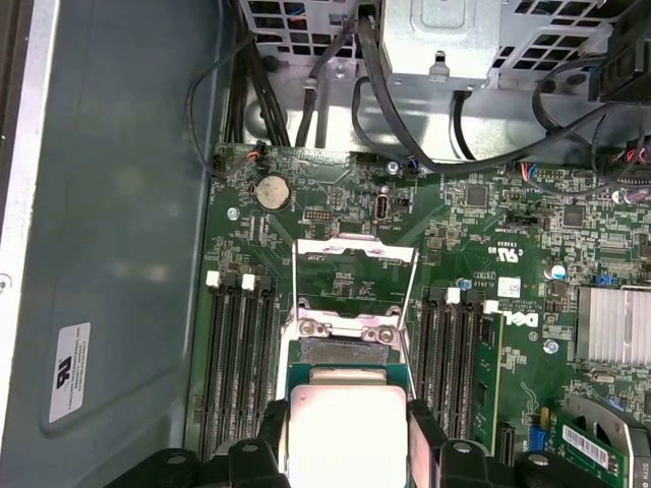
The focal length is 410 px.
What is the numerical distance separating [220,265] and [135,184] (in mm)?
89

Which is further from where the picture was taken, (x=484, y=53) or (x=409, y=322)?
(x=409, y=322)

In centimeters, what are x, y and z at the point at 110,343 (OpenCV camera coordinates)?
(-8.3, 3.7, 15.7)

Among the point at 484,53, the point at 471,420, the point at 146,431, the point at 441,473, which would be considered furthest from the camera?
the point at 471,420

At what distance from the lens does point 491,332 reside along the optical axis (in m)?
0.214

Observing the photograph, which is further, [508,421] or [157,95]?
[508,421]

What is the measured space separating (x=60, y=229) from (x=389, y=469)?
0.444 ft

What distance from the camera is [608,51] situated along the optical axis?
196mm

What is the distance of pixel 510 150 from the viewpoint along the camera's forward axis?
0.257 meters

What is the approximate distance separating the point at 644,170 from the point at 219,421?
291 millimetres

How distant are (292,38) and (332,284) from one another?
150 millimetres

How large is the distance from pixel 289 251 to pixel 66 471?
0.147 metres

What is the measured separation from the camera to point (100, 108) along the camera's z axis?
0.436 feet

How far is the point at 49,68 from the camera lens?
10.0 cm

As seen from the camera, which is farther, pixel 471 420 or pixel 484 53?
pixel 471 420

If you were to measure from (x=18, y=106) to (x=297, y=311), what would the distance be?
163 millimetres

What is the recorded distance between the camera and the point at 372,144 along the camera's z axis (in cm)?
23.9

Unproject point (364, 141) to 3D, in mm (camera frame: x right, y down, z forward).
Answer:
(25, -65, 247)

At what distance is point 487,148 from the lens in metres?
0.257

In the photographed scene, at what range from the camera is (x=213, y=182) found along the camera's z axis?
0.249 m

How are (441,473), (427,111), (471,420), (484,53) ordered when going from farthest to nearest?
(427,111) > (471,420) > (484,53) > (441,473)

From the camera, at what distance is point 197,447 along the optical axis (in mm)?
235

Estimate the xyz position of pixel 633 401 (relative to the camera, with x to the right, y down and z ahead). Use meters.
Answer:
(0.179, 0.089, 0.231)
